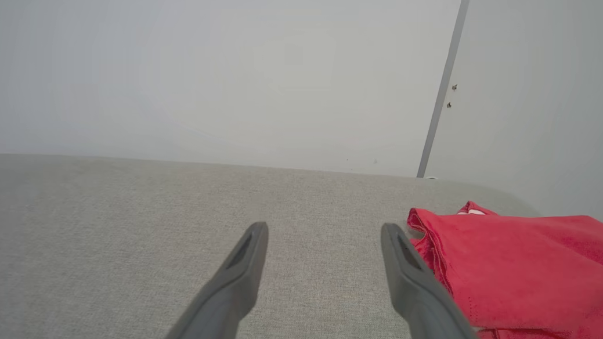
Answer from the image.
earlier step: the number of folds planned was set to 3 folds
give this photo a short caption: gripper near a piece of fabric
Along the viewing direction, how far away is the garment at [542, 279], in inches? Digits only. 8.6
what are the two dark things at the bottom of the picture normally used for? they're gripper fingers, used for grasping and holding objects.
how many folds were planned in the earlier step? 3 folds
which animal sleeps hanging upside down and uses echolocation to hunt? a bat
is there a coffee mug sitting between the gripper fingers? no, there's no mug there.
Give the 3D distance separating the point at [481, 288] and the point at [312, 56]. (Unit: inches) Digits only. 19.3
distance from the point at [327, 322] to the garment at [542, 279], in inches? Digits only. 7.2
